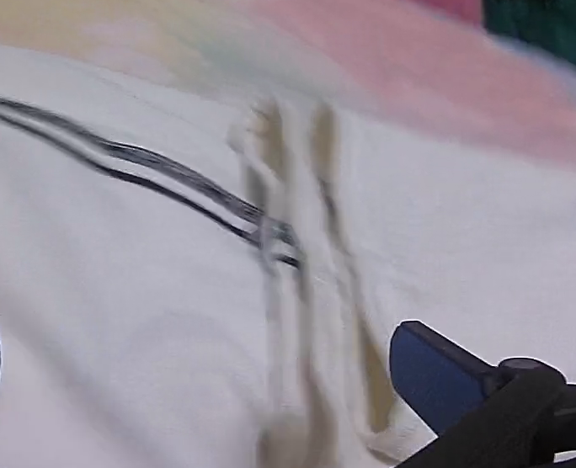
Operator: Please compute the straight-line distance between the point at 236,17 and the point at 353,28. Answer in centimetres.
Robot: 12.8 centimetres
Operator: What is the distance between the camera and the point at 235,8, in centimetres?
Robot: 50.3 centimetres
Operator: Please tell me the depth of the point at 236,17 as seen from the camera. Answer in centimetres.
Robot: 49.4 centimetres
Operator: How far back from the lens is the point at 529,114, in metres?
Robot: 0.583 metres
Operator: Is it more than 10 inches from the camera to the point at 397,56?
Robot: yes
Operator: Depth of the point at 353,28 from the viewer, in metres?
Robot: 0.565 metres
